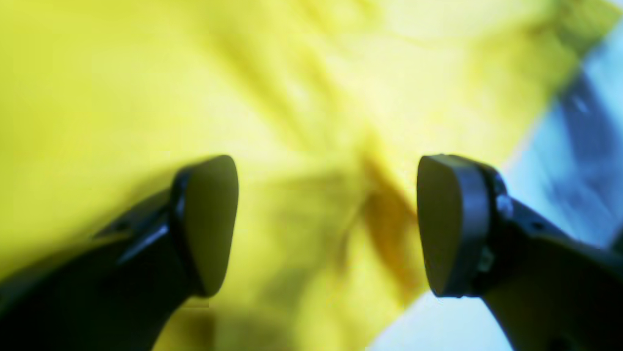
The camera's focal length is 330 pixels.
> Need to know the nearer one: the point at (429,326) or the point at (151,76).
[a] the point at (151,76) [b] the point at (429,326)
a
> For this image, determine the depth of the point at (410,125).
[a] 0.264 m [b] 0.171 m
b
> The point at (429,326) and the point at (410,125): distance?
[a] 0.184 m [b] 0.103 m [c] 0.058 m [d] 0.330 m
b
> depth check: the point at (501,142) beyond the point at (546,326)?
[a] Yes [b] No
a
> Which sits further from the lens, the point at (433,318) or the point at (526,165)?
[a] the point at (433,318) [b] the point at (526,165)
b
